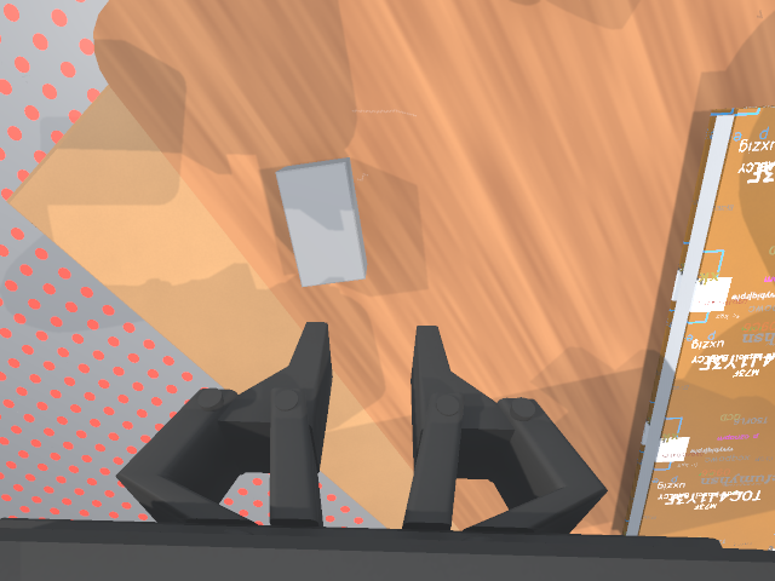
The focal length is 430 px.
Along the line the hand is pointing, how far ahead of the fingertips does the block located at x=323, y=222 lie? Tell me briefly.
4.6 cm more.
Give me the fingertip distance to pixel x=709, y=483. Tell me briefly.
Around 18.1 cm, I'd say.
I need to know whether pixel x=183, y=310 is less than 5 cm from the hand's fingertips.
no
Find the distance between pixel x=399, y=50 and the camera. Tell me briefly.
13.6 cm, roughly.
